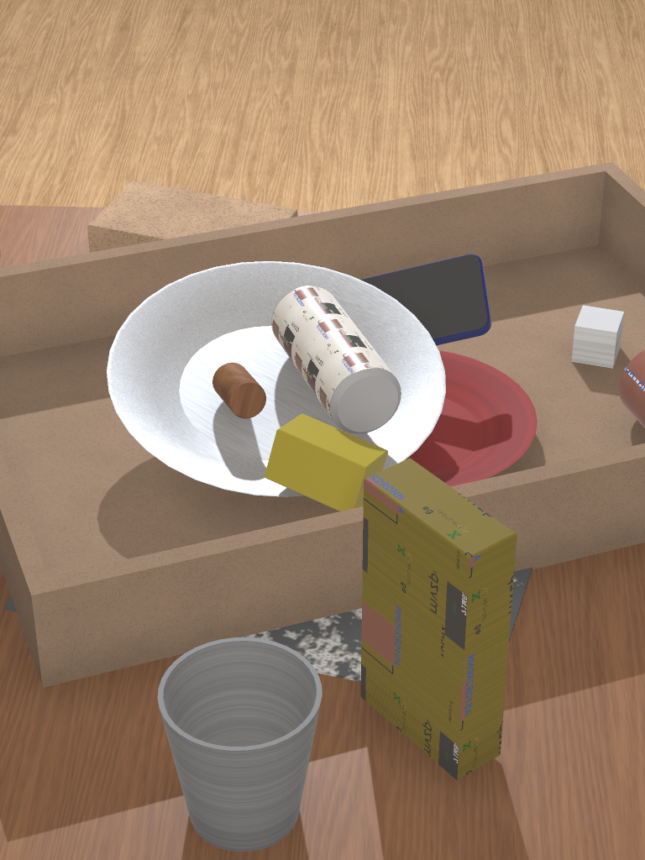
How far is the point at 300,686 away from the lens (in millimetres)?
1017

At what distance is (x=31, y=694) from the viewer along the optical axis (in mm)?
1123

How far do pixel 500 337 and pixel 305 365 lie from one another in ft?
0.79

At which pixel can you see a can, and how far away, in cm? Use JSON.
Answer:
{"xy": [336, 359], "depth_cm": 125.4}

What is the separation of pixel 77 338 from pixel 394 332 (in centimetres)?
26.8

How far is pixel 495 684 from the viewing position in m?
1.03

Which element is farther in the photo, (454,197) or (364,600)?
(454,197)

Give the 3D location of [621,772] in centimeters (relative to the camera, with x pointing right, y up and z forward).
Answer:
(17.7, -20.3, 106.7)

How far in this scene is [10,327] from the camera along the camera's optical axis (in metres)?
1.43

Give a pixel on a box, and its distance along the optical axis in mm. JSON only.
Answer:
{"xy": [323, 462], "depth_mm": 1197}

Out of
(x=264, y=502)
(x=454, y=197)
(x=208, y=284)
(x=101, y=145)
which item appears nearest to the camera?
(x=264, y=502)

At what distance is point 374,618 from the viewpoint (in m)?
1.07

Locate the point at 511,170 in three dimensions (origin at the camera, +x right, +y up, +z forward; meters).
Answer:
(0.373, 0.510, 3.546)

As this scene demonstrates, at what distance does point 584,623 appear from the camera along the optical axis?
1177 mm

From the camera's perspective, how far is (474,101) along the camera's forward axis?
12.515 feet

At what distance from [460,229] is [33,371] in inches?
15.04

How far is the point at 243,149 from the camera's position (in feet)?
11.89

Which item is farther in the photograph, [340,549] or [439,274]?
[439,274]

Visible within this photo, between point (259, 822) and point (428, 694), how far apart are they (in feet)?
0.41
